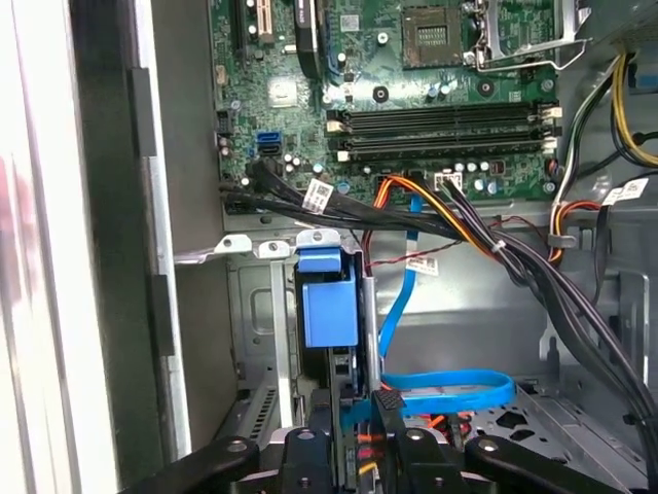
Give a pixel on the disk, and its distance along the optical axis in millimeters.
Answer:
(331,309), 165 millimeters

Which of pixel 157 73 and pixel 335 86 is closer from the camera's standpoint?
pixel 157 73

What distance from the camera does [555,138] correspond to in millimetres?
272

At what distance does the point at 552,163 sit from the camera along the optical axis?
0.287 meters

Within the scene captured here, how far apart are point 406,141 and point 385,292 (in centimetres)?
11.6

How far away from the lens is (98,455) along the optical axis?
0.345 m

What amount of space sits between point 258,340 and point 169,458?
16.5 cm

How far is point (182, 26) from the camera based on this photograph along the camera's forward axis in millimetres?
233

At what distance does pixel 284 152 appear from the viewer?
299 millimetres

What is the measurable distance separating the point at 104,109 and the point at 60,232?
233mm

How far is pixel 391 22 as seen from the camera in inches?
11.41

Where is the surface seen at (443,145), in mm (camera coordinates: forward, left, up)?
(287, -83, 75)

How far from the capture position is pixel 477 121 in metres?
0.287

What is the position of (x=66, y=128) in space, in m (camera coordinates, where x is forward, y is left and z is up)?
(0.323, 0.208, 0.099)

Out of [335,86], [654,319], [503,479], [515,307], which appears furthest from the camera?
[515,307]

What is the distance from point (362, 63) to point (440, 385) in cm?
22.6

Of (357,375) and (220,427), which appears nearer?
(357,375)

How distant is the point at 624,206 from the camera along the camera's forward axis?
221 millimetres
